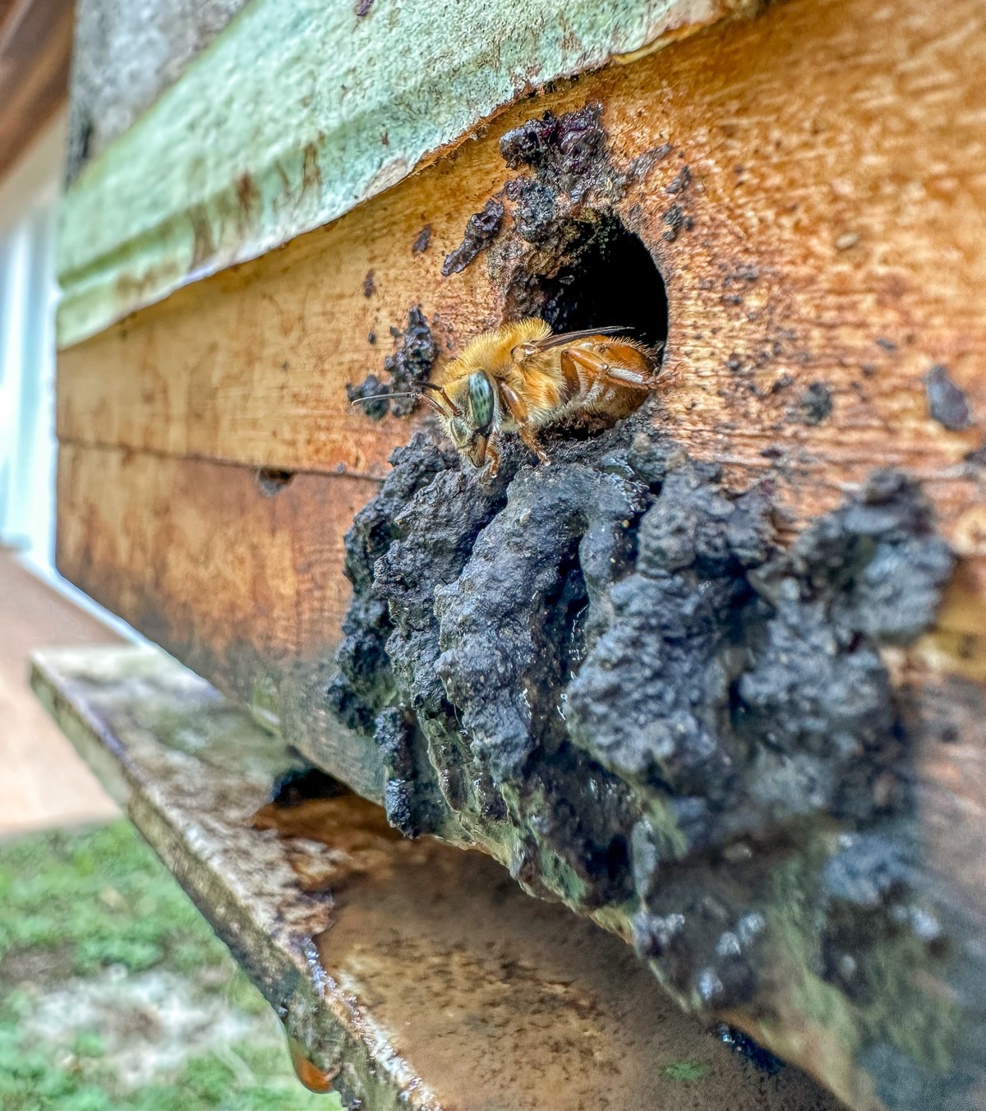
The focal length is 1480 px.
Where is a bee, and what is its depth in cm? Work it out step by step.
Location: (537, 384)
Edge pixels: (435, 409), (657, 356)
Apparent size = sqrt((657 - 435)^2 + (409 - 356)^2) = 228 px
Actual size: about 1.1 cm
Distance from the camera = focal length * actual size / apparent size = 1480 * 1.1 / 228 = 7.1 cm
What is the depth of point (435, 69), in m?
0.069
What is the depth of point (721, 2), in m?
0.055
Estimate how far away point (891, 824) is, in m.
0.053
